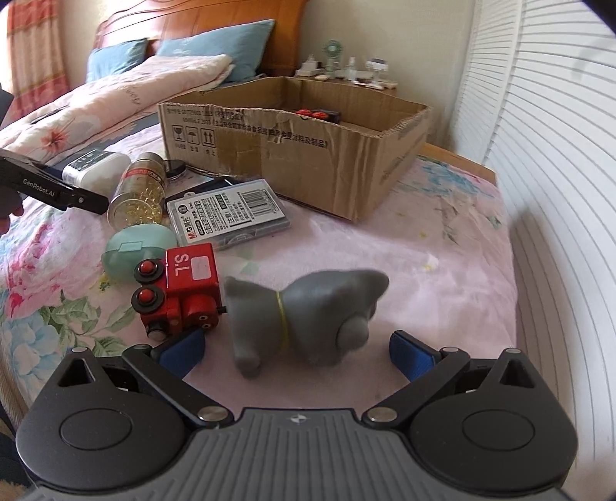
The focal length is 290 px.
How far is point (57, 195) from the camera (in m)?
0.165
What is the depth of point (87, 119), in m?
0.551
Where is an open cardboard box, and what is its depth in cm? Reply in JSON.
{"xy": [308, 153], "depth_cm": 20.4}
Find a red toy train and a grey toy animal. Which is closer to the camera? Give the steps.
Red toy train: pixel (180, 285), depth: about 14.0 cm
Grey toy animal: pixel (308, 312), depth: about 11.6 cm
Depths: 11.6 < 14.0
Closer: grey toy animal
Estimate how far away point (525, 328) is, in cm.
31.0
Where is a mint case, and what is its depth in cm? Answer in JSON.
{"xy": [134, 251], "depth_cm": 16.6}
